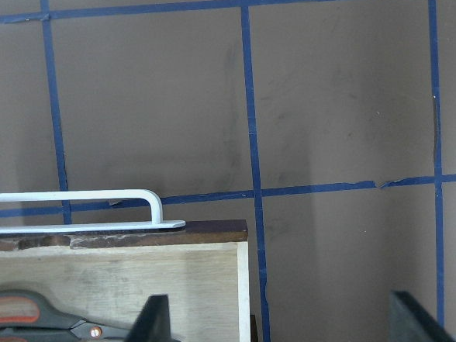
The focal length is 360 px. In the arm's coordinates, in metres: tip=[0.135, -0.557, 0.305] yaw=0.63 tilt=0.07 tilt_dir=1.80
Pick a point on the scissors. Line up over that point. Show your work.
Scissors: at (46, 323)
Spot straight below the gripper: (253, 205)
Gap right in the image: about -0.201 m
Gap up in the image: about -0.091 m
Image right, in the arm's axes = (cos(yaw), sin(yaw)) = (cos(0.63), sin(0.63)) = (0.808, 0.589)
Image up, in the arm's axes = (-sin(yaw), cos(yaw)) = (-0.589, 0.808)
Move = gap right * image right + gap up * image up = -0.201 * (0.808, 0.589) + (-0.091) * (-0.589, 0.808) = (-0.109, -0.192) m
Goal = tip + move = (0.135, -0.557) + (-0.109, -0.192) = (0.026, -0.749) m
Distance to move = sqrt((-0.109)^2 + (-0.192)^2) = 0.221 m
Already lined up (within 0.02 m)? 0.221 >= 0.02, so no
